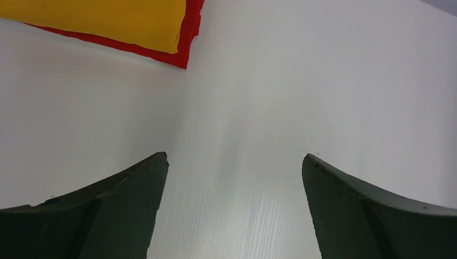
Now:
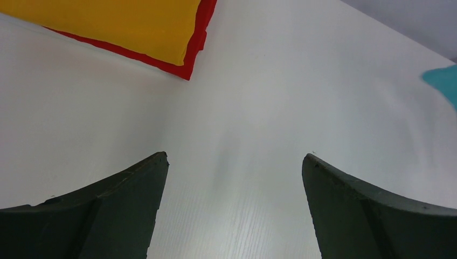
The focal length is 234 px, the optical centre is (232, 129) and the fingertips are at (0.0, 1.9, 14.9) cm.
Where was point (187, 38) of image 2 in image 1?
[179, 21]
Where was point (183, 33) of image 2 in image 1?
[174, 16]
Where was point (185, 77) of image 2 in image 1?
[182, 66]
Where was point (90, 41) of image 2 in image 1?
[76, 35]
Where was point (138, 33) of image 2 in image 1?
[125, 20]
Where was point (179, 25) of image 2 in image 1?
[168, 8]
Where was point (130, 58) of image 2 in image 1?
[120, 49]
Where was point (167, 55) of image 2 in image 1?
[159, 43]
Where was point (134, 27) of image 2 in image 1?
[120, 14]
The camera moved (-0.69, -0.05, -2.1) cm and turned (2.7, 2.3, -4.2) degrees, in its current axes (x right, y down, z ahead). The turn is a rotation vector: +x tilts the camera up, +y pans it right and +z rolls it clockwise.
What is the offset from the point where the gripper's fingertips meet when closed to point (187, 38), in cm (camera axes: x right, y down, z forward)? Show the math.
In image 1: (179, 21)
Lens distortion: small
Corrected for the turn = (179, 21) rotated by (-2.7, -2.3, 4.2) degrees = (178, 29)
Shift in x = 178 - 187 = -9 px, too small to triangulate
Depth ~ 28.4 cm
Right of the camera ~ -5.5 cm
Down from the camera ~ -11.2 cm
Offset = (right, down, depth) - fingertips = (-5.5, -11.2, 28.4) - (0.0, 1.9, 14.9) = (-5.5, -13.1, 13.5) cm
If I closed now, would that point be between the fingertips? no
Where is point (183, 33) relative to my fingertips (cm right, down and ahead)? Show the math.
In image 1: (174, 16)
Lens distortion: small
Corrected for the turn = (174, 16) rotated by (-2.7, -2.3, 4.2) degrees = (173, 24)
Shift in x = 173 - 183 = -10 px
Pixels from centre = 173 - 232 = -59 px
Depth = (focal length * move right - pixels from centre * move ahead) / shift = (234 * (-0.69) - (-59) * (-2.1)) / (-10) = (-161.46 - 123.9) / (-10) = -285.36 / (-10) = 28.5 cm
Right of the camera = (x - centre x) * depth / focal length = (183 - 232) * 28.5 / 234 = -6.0 cm
Down from the camera = (y - centre y) * depth / focal length = (33 - 129) * 28.5 / 234 = -11.7 cm
Offset = (right, down, depth) - fingertips = (-6.0, -11.7, 28.5) - (0.0, 1.9, 14.9) = (-6.0, -13.6, 13.6) cm
If I closed now, would that point be between the fingertips? no
